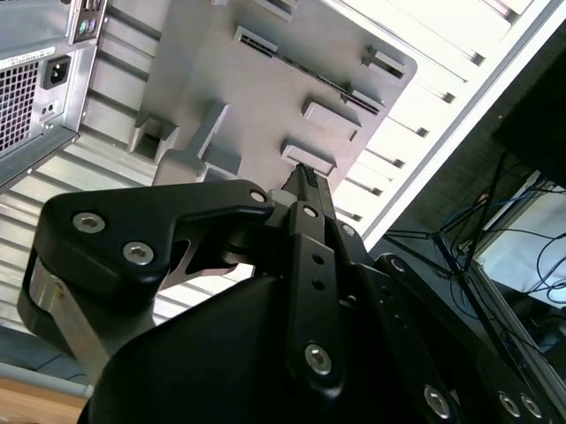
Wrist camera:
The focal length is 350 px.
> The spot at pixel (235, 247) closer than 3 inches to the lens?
nope
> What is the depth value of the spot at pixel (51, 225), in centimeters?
Estimated at 7.3 centimeters.
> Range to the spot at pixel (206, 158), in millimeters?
I'd say 334 millimeters.
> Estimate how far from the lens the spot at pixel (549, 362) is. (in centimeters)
About 105.2 centimeters.
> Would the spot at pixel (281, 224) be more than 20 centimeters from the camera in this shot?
nope
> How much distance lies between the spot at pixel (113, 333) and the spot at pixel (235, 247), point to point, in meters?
I get 0.049 meters.
